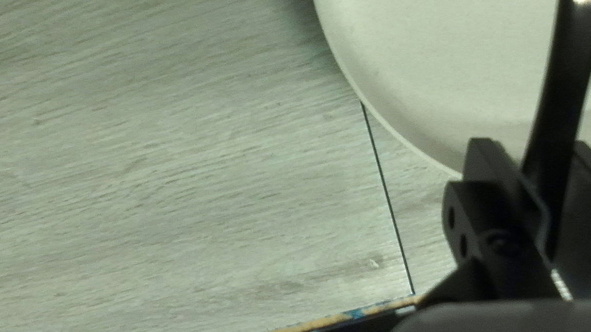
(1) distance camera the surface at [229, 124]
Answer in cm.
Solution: About 28.6 cm
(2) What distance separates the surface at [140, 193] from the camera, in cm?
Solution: About 29.7 cm
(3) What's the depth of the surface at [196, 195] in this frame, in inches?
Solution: About 11.6 in
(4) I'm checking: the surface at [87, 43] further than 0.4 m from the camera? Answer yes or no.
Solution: No
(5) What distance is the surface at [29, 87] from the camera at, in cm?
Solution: About 28.8 cm
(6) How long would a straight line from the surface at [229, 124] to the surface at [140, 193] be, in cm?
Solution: About 6.2 cm
